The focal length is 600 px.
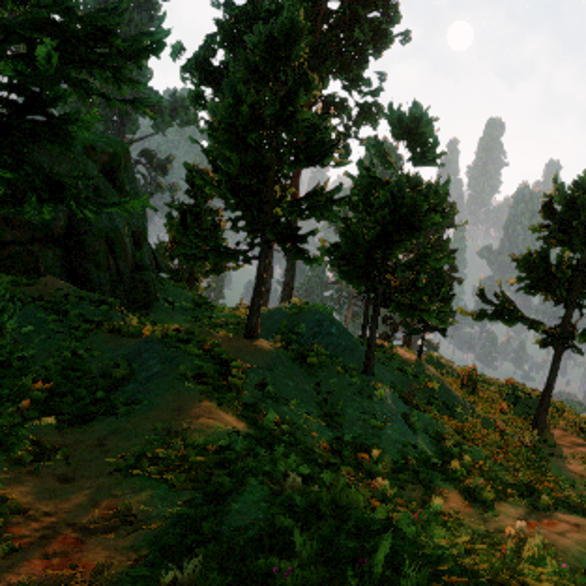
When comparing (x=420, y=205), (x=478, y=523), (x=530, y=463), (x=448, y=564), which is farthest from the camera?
(x=530, y=463)

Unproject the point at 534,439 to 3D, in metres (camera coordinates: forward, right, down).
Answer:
(19.45, 8.43, 5.11)

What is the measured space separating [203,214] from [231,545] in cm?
2966

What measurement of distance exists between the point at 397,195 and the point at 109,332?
6593mm

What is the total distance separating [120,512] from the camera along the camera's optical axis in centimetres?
683

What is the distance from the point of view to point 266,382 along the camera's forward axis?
11240 millimetres

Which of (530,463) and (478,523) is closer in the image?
(478,523)

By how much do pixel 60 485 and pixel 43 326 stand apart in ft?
19.2

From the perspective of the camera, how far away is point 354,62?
101 ft

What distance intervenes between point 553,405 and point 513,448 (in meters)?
7.59

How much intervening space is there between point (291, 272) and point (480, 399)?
506 inches

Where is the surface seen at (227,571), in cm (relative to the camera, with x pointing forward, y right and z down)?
(509, -56, 241)

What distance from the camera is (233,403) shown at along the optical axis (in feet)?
34.2

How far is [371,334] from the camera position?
14.0 metres

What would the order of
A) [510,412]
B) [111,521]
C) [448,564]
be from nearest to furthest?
[448,564]
[111,521]
[510,412]

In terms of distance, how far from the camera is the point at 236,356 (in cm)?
1184

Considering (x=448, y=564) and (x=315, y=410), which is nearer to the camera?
(x=448, y=564)

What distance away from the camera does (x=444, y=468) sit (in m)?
11.6

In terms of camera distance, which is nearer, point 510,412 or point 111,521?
point 111,521

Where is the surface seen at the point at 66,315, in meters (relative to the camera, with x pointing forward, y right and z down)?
(13.40, -4.51, 0.57)

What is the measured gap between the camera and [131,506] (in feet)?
22.5

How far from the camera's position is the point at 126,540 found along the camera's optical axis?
6.18 meters

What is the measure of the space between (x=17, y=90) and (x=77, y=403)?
19.7 feet
